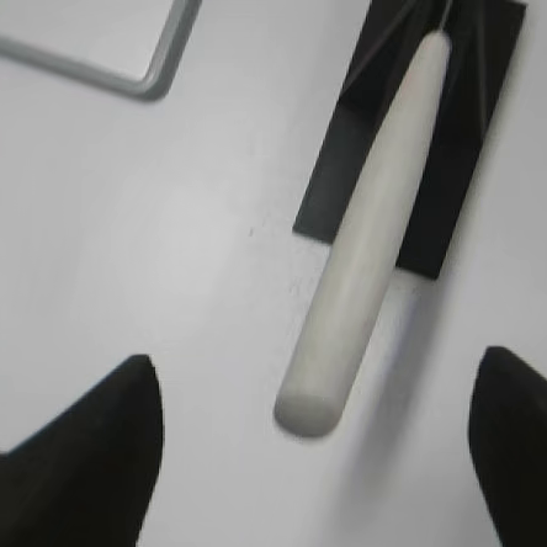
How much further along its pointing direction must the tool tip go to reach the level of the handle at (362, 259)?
49 mm
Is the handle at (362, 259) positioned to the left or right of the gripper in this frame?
right
